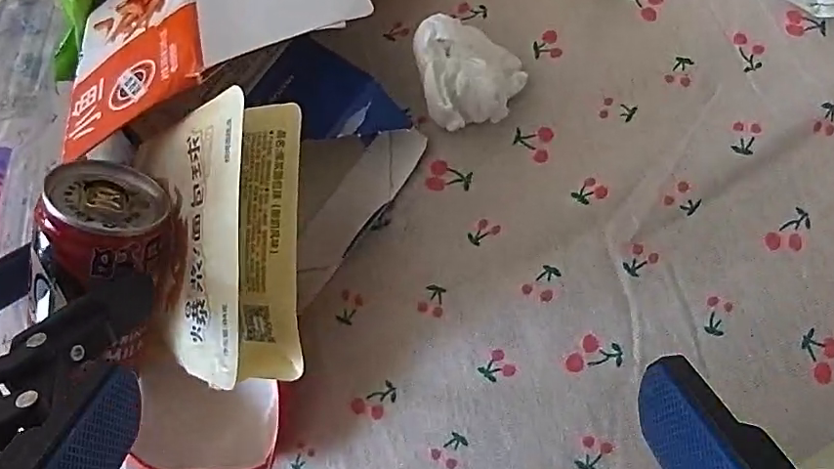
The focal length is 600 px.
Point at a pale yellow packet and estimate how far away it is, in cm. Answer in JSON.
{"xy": [271, 132], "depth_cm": 19.1}
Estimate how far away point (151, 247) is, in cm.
19.0
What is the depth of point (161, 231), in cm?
19.2
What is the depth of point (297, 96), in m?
0.232
